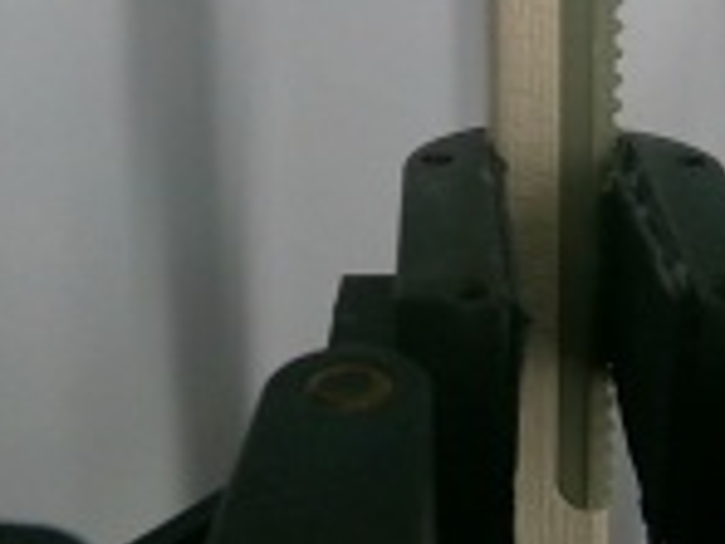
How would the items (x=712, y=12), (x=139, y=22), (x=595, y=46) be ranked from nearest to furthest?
(x=595, y=46)
(x=139, y=22)
(x=712, y=12)

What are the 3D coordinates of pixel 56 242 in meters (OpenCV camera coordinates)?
(-0.040, -0.004, 0.147)

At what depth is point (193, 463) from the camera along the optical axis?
15.7 centimetres

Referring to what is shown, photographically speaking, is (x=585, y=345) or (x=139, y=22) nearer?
(x=585, y=345)

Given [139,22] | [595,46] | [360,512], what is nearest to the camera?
[360,512]

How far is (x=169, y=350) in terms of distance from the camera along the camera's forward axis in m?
0.153

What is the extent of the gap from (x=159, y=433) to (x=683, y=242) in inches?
3.84

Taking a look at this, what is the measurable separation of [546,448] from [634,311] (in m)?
0.018

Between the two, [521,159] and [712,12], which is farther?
[712,12]

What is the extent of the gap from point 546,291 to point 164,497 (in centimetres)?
8.5

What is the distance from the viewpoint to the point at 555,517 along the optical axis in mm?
96

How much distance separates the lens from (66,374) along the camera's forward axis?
0.150 m

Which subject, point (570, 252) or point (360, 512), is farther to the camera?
point (570, 252)

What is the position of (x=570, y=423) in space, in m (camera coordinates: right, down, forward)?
(0.018, 0.013, 0.093)

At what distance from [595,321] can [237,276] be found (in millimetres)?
75

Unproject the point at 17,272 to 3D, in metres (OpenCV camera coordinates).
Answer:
(-0.045, 0.000, 0.146)

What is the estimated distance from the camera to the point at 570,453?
3.69 inches

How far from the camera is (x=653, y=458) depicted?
2.99 inches

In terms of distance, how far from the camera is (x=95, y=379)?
0.497 ft

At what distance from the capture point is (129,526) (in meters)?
0.156

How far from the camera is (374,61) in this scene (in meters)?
0.154
